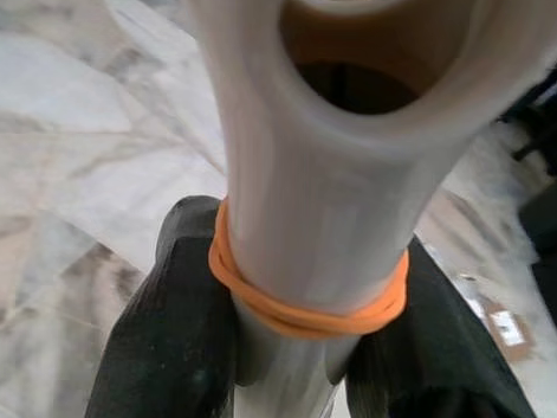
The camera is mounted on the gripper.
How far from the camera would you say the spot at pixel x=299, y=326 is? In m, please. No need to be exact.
0.06 m.
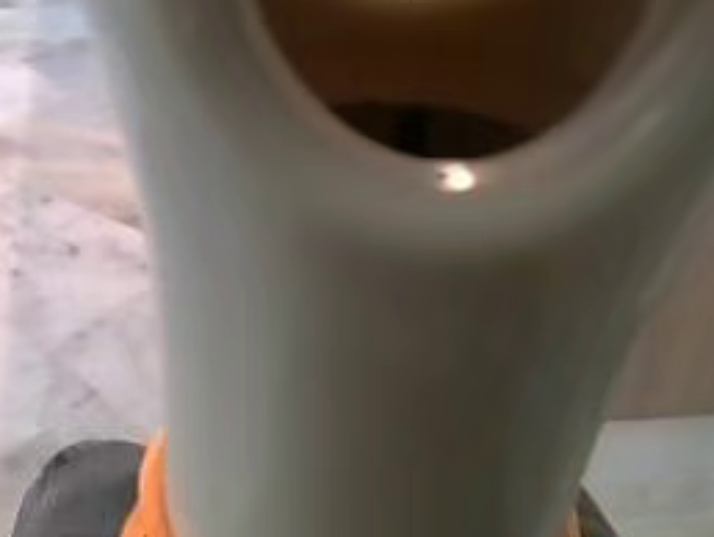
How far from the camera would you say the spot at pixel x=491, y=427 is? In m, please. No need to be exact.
0.06 m.
